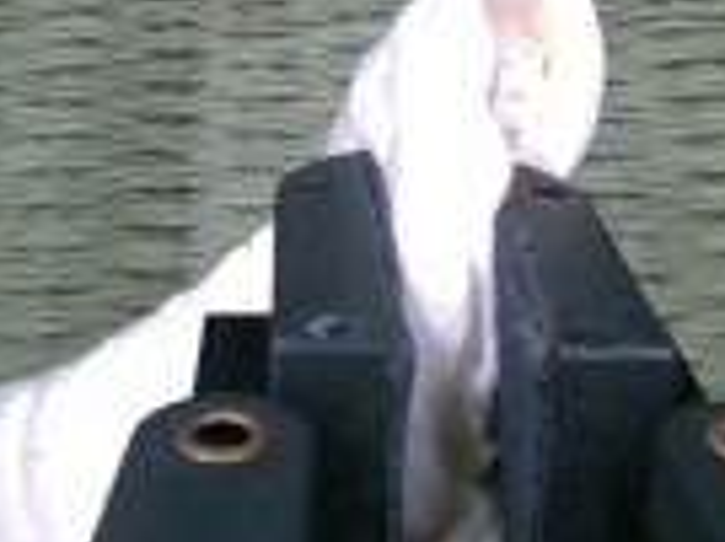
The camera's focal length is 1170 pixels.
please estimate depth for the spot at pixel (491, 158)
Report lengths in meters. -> 0.097 m
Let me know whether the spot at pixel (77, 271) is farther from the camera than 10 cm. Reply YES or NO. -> YES
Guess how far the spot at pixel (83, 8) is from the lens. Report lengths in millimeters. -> 293 mm
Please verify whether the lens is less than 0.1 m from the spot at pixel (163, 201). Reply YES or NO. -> NO
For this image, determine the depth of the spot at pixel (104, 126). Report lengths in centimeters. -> 27.6 cm
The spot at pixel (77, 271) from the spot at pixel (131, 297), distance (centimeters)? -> 1.4 cm
